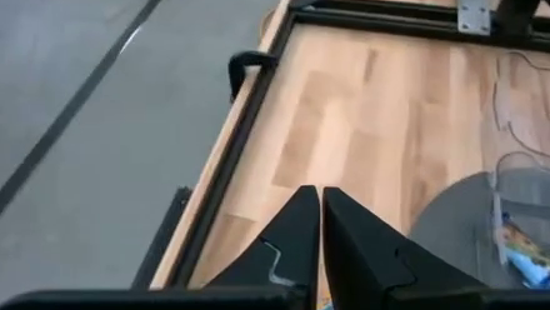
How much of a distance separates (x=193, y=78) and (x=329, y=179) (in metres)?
1.474

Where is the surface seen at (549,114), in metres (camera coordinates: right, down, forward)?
(0.391, -0.058, 0.560)

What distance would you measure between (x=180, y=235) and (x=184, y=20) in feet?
6.175

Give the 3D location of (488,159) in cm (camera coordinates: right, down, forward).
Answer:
(28.1, 0.6, 52.6)

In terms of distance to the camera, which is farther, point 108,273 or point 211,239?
point 108,273

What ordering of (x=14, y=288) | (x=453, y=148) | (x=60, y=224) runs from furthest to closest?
(x=60, y=224) → (x=14, y=288) → (x=453, y=148)

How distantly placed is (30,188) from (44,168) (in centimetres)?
9.5

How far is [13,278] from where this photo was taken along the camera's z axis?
137.6 centimetres

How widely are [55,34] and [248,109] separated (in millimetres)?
2034

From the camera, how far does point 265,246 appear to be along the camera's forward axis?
0.237ft

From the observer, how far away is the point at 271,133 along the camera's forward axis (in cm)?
57.8

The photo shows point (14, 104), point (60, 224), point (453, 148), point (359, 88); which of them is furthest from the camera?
point (14, 104)

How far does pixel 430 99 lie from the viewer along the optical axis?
0.593 metres

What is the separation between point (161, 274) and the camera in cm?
46.2

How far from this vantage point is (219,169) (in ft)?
1.762

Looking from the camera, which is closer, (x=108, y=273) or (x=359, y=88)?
(x=359, y=88)

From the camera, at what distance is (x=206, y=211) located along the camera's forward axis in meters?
0.502

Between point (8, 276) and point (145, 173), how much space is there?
55.4 cm

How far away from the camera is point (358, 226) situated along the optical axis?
0.265 ft

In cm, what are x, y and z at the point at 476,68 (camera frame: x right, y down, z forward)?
(31.9, -13.7, 62.3)

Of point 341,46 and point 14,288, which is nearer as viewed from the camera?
point 341,46

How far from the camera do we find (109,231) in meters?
1.448

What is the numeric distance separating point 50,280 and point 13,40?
1478 mm
